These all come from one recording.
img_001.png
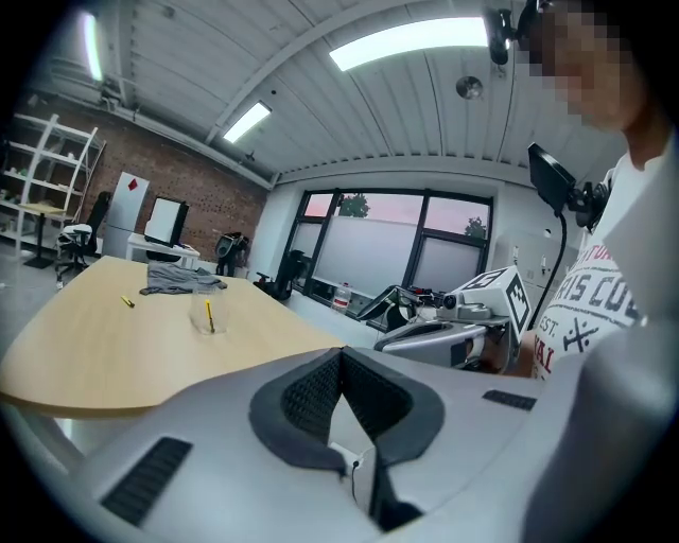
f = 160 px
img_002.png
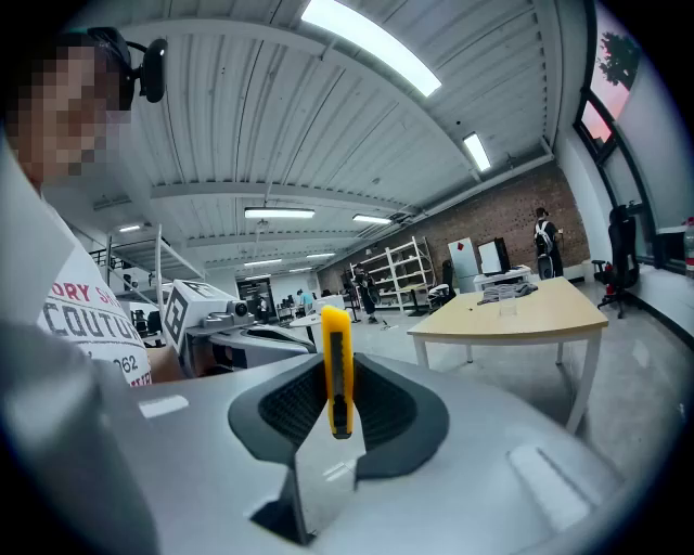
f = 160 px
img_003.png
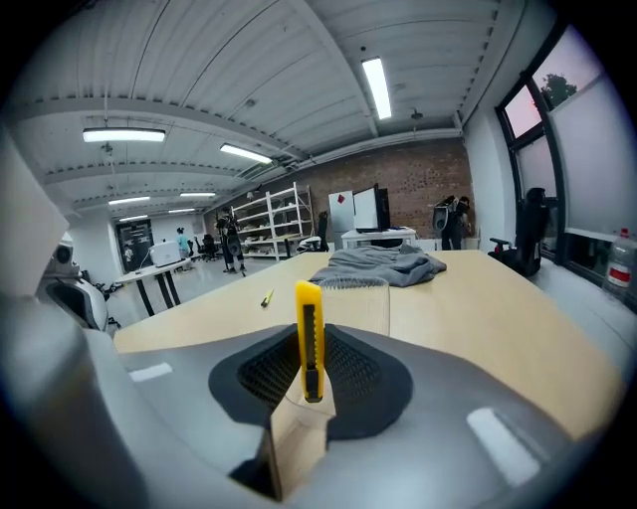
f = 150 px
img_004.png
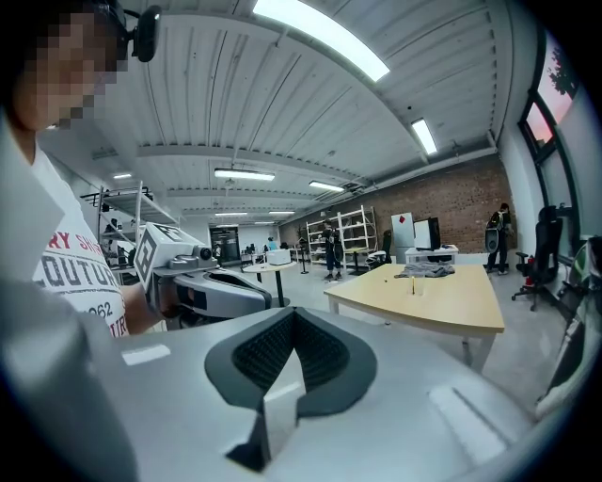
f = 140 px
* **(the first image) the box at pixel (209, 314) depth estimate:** 0.41 meters.
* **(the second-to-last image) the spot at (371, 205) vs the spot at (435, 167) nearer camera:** The spot at (371, 205).
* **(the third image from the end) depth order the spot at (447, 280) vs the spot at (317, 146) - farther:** The spot at (447, 280).
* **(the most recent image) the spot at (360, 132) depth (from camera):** 2.11 meters.
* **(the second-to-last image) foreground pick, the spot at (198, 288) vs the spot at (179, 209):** The spot at (198, 288).
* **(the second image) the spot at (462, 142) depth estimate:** 1.92 meters.
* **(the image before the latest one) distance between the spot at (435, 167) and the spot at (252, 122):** 3.78 meters.
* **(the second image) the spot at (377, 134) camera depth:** 1.78 meters.
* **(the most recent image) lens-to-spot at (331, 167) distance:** 3.44 meters.
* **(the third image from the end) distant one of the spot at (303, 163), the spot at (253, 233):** The spot at (253, 233).
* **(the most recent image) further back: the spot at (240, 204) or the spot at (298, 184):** The spot at (240, 204).
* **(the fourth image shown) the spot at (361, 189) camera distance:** 4.47 meters.
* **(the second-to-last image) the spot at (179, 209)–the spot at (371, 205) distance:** 6.64 meters.
